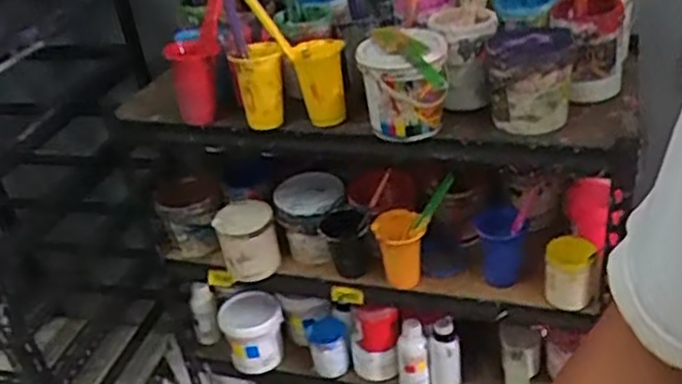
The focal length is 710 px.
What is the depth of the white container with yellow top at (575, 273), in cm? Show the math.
Edge pixels: (571, 234), (571, 311)
Actual size ~ 12.0 cm
Size in pixels = 311 - 234 = 77 px
Depth = focal length * actual size / size in pixels = 710 * 12.0 / 77 = 110.6 cm
